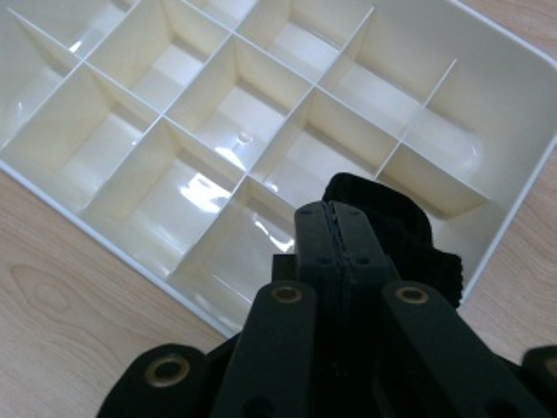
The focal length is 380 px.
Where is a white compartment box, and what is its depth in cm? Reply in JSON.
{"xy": [178, 114], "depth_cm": 21.8}
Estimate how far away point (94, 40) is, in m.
0.267
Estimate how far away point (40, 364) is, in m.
0.223
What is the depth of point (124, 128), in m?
0.253
